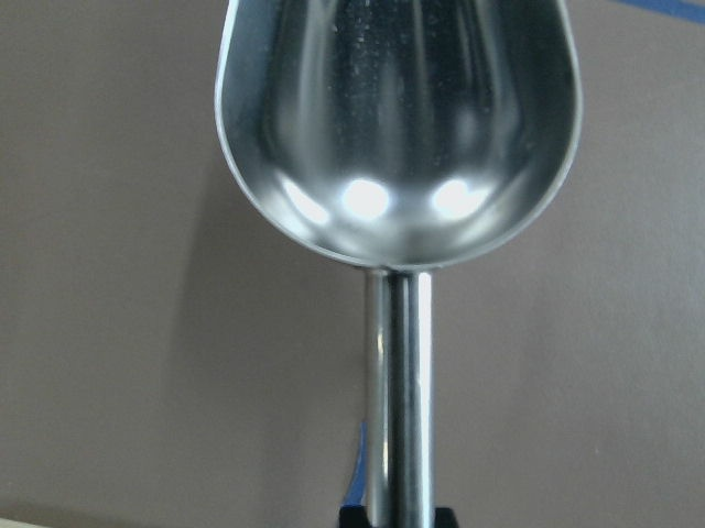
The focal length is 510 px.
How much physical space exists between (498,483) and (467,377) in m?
0.058

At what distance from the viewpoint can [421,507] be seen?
0.115m

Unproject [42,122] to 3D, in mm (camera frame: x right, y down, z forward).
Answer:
(-159, -71, 259)

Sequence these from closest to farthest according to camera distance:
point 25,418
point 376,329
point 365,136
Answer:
point 376,329, point 365,136, point 25,418

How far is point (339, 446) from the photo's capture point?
26.4 centimetres

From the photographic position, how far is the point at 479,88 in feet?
0.525

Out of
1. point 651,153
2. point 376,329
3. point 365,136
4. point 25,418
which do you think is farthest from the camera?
point 651,153

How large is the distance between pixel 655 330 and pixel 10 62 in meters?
0.367

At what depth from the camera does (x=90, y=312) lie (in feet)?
0.848

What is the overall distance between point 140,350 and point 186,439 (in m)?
0.051

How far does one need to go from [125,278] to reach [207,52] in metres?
0.125

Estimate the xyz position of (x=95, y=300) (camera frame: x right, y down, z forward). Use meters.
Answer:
(-0.131, 0.020, 0.259)

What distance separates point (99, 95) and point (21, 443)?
0.181 meters

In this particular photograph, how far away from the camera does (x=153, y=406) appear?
0.850 ft

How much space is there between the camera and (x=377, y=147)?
16.1cm

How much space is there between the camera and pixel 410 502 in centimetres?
11.4

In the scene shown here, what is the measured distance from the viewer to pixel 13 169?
0.846 ft

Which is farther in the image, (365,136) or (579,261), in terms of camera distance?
(579,261)

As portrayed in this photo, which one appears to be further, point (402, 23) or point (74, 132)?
point (74, 132)

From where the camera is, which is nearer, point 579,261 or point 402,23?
point 402,23

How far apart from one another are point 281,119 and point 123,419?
18.7 centimetres

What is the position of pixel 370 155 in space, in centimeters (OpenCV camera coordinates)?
(0.5, -3.4, 16.1)

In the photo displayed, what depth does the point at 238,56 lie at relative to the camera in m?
0.147
